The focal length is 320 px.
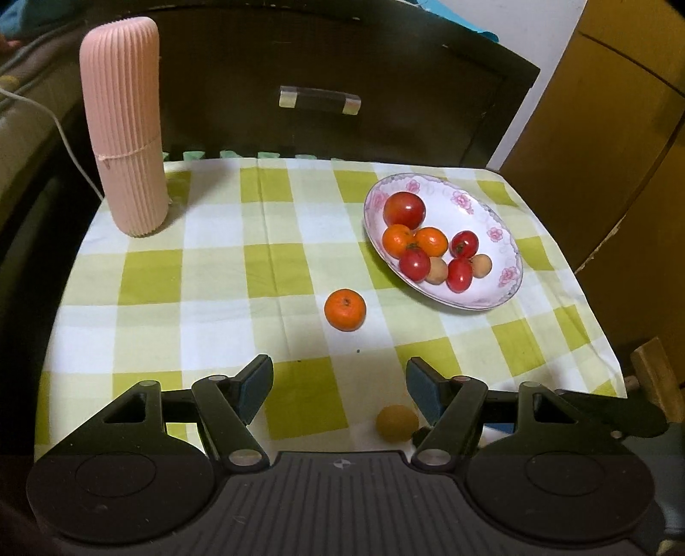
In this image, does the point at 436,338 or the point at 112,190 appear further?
the point at 436,338

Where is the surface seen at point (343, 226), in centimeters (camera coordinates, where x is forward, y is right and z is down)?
(32.1, 0.2, -6.5)

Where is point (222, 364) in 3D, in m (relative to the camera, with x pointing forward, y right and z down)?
(0.212, -0.084, 0.053)

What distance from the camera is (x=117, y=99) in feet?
0.457

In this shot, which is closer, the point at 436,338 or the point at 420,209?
the point at 436,338

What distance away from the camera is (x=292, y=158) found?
1.216 ft

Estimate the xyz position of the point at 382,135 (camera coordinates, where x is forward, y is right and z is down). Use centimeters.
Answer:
(36.8, 5.1, -19.4)

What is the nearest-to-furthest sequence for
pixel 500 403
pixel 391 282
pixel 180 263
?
1. pixel 500 403
2. pixel 180 263
3. pixel 391 282

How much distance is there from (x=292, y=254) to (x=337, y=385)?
0.407 feet

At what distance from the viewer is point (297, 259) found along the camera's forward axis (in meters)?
0.283

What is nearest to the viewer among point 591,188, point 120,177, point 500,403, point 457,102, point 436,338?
point 500,403

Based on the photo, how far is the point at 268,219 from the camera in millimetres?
300

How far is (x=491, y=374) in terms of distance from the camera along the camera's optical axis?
10.38 inches

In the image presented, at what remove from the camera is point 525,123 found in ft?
2.580

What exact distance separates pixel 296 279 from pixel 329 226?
7.4 cm

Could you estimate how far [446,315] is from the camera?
29.0cm

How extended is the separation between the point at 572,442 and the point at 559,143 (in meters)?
0.955

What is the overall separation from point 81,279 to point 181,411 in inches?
8.47

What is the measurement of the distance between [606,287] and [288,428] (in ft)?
2.598

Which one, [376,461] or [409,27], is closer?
[376,461]

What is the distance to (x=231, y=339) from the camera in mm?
225

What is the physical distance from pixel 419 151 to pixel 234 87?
25.2 centimetres

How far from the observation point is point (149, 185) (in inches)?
8.45
